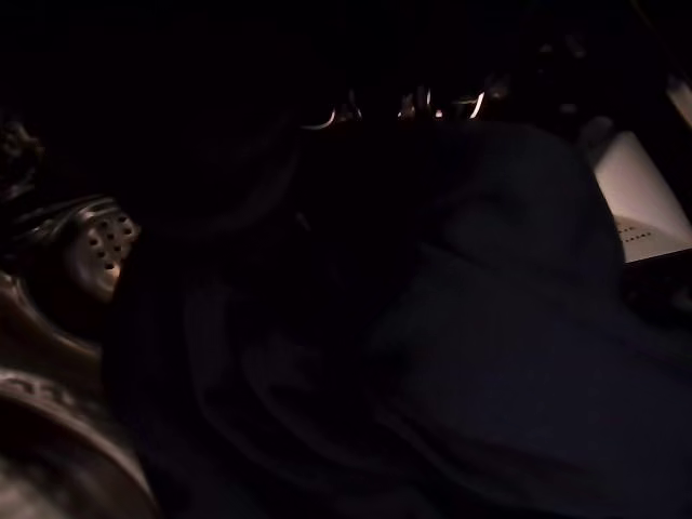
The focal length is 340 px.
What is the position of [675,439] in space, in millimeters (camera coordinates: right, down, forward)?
(86, 41, 83)

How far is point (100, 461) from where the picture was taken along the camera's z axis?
9.8 centimetres

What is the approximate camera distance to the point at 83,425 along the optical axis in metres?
0.10

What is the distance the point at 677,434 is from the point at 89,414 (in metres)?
0.16

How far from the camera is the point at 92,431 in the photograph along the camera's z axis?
3.92 inches

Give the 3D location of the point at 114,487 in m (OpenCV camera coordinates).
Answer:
(-0.062, 0.060, 0.097)

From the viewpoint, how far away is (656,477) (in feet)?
0.24

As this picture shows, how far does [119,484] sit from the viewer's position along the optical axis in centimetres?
9.8

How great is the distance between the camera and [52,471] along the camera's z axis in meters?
0.09

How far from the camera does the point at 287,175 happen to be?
0.08 meters

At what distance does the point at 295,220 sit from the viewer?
0.10 metres

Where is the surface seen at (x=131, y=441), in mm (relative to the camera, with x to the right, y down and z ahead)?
(-60, 50, 103)

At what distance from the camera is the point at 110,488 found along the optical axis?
0.10 m
